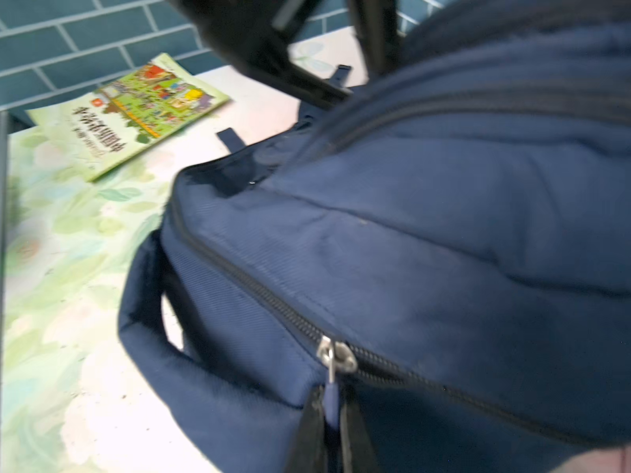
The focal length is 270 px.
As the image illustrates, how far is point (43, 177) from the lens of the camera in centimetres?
38.6

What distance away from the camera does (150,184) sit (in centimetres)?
36.7

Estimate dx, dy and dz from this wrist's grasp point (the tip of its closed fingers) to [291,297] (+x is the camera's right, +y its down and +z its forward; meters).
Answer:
(-0.012, -0.033, 0.005)

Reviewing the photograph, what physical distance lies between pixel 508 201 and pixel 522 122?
0.073 feet

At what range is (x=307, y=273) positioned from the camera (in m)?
0.096

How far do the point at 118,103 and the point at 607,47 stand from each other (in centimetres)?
58.1

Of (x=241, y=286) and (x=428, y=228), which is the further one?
(x=241, y=286)

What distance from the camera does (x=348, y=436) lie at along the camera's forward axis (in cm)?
6.8

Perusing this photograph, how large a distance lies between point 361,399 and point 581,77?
4.35 inches

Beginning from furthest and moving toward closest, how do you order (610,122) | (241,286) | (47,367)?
(47,367), (241,286), (610,122)

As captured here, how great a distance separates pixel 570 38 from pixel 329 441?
0.405 ft

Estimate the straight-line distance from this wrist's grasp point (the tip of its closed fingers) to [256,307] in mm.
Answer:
41

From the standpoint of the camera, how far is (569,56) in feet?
0.234

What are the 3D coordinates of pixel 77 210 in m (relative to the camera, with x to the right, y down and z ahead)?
(-0.296, -0.029, 0.350)

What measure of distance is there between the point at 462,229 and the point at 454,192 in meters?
0.011

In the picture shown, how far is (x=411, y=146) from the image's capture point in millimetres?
88

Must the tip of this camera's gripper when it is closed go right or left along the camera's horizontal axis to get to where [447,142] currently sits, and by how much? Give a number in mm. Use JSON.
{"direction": "right", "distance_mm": 38}

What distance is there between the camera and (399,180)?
0.278 ft

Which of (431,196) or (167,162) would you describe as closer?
(431,196)

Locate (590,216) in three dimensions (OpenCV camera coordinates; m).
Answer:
(0.074, -0.005, 0.068)

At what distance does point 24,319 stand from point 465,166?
401 millimetres

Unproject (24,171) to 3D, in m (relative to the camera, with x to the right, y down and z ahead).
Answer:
(-0.401, -0.084, 0.394)

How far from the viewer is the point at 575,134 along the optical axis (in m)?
0.070

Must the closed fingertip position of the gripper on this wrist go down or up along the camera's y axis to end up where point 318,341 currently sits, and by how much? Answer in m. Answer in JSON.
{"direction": "up", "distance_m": 0.020}

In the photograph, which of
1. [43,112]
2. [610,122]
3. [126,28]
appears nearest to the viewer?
[610,122]

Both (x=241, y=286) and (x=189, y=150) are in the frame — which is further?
(x=189, y=150)

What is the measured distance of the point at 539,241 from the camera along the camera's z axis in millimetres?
71
